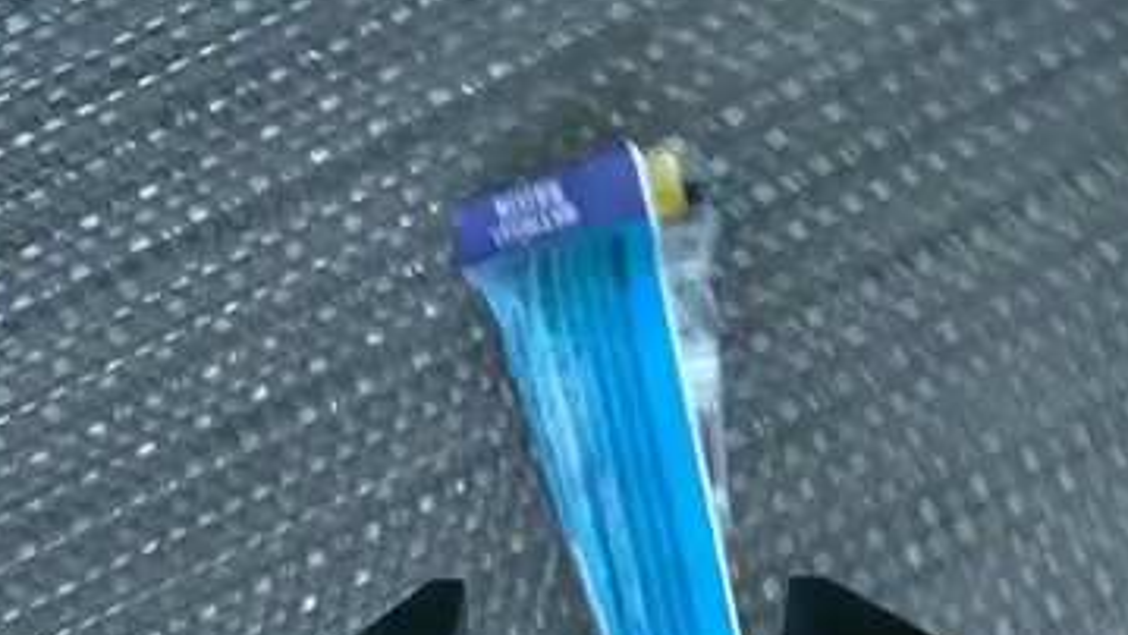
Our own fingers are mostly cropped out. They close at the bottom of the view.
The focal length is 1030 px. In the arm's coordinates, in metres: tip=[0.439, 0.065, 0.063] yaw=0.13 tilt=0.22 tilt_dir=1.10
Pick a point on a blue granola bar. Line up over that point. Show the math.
Blue granola bar: pixel (626, 532)
Spot straight below the gripper: (548, 495)
Gap right in the image ≈ 0.012 m
Gap up in the image ≈ -0.005 m
Image right, in the arm's axes = (cos(yaw), sin(yaw)) = (cos(0.13), sin(0.13)) = (0.992, 0.130)
Image up, in the arm's axes = (-sin(yaw), cos(yaw)) = (-0.130, 0.992)
Move = gap right * image right + gap up * image up = 0.012 * (0.992, 0.130) + (-0.005) * (-0.130, 0.992) = (0.013, -0.003) m
Goal = tip + move = (0.439, 0.065) + (0.013, -0.003) = (0.452, 0.062) m
Length of the move = sqrt(0.013^2 + (-0.003)^2) = 0.013 m
Lined up before moving (within 0.02 m)? 0.013 < 0.02, so yes
